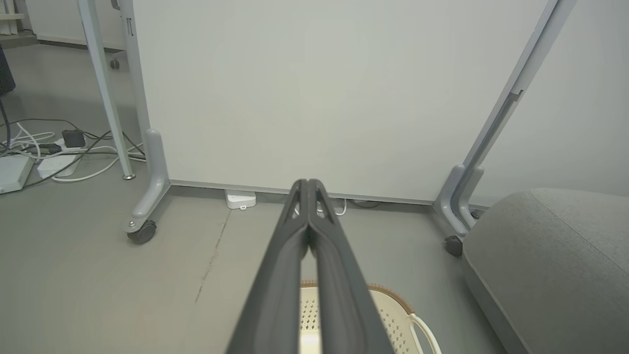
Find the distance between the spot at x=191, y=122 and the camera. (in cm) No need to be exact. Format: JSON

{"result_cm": 65}

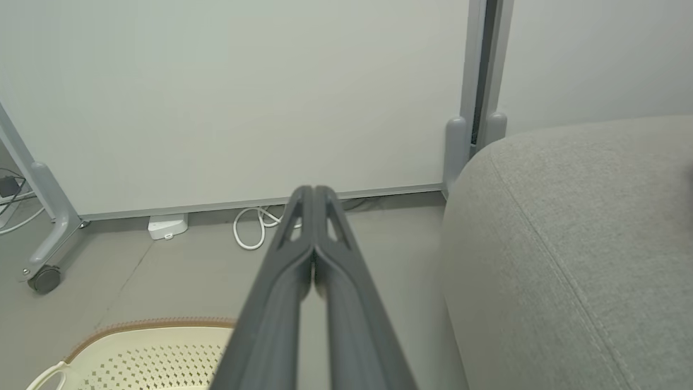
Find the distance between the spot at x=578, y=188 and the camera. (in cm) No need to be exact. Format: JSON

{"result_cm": 32}

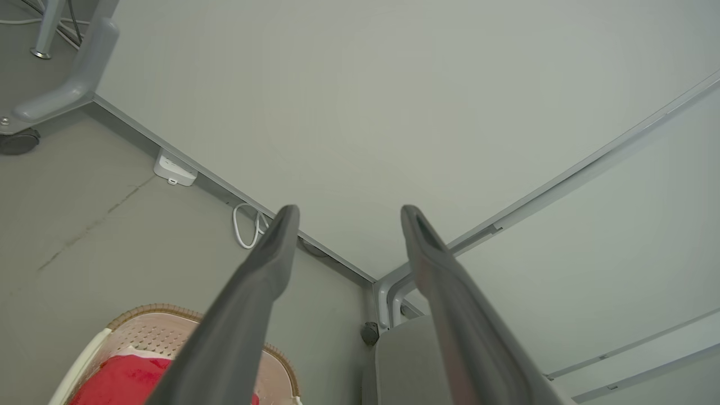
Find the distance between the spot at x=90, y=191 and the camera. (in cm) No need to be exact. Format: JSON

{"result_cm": 52}

